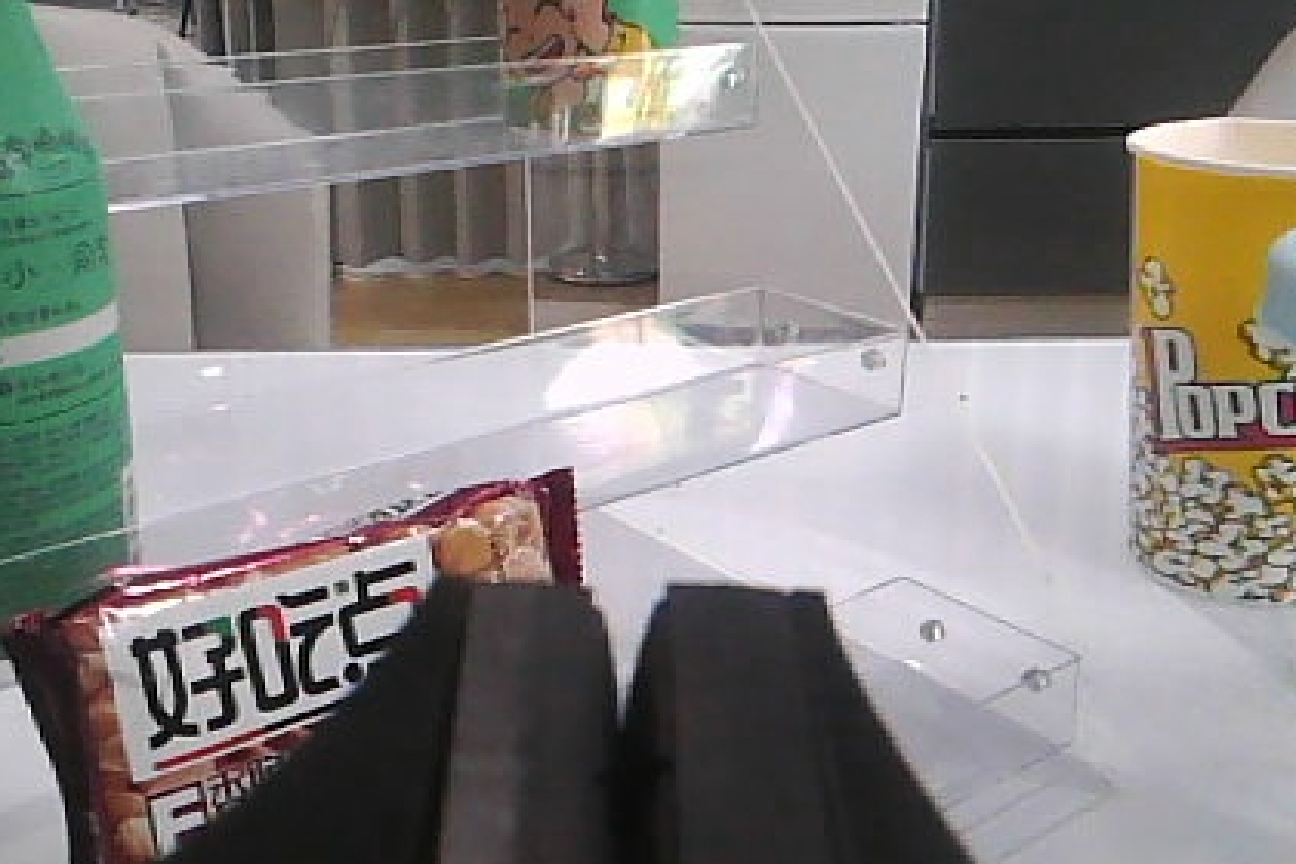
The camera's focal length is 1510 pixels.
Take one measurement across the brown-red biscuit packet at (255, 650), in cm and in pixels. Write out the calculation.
Real size ≈ 14.0 cm
Opposite edges: (50, 759), (571, 484)
Size in the image = sqrt((571 - 50)^2 + (759 - 484)^2) = 589 px
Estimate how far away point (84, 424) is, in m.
0.354
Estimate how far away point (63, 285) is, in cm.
34.2
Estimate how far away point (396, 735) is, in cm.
9.0
